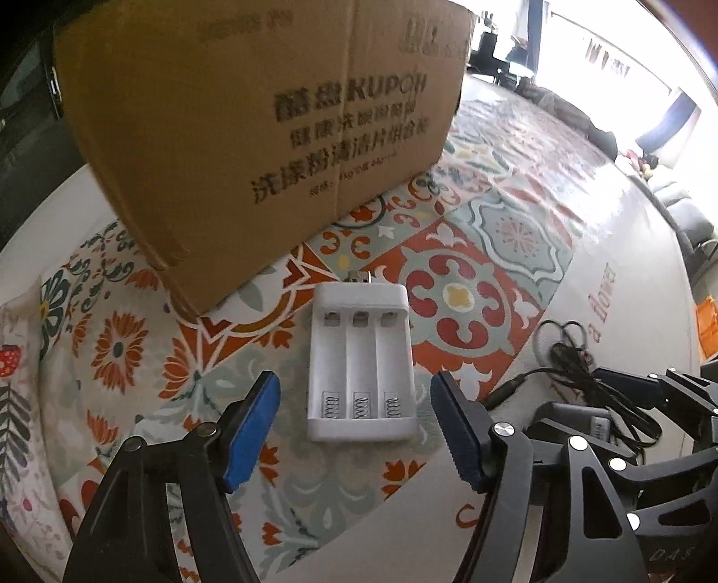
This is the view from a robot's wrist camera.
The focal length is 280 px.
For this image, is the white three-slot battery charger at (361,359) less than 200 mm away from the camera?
Yes.
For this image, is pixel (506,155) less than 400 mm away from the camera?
Yes.
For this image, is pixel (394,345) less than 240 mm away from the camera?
Yes.
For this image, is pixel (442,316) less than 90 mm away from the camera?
No.
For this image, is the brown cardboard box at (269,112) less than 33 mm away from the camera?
No.
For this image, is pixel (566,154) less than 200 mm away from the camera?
No.
